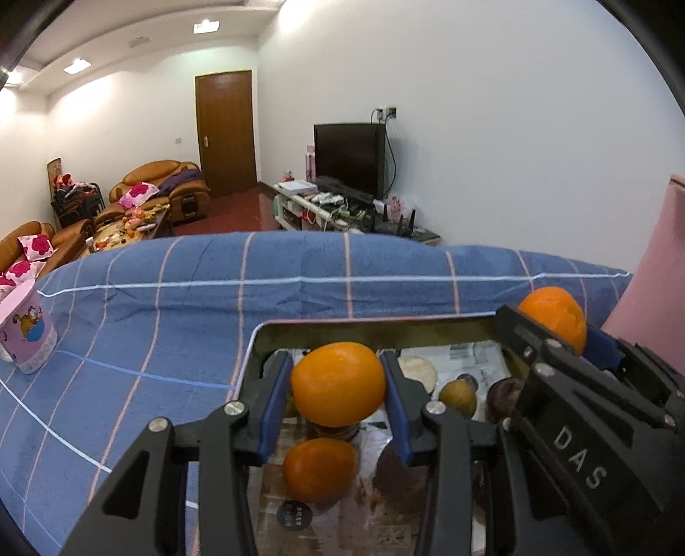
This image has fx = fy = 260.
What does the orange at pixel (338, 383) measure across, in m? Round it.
I'd estimate 0.04 meters.
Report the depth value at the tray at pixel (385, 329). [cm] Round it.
It's roughly 17 centimeters from the lens.
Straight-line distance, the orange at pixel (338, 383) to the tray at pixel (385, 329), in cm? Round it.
Roughly 9 centimeters in a straight line.
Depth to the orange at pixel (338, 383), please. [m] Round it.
0.09 meters.
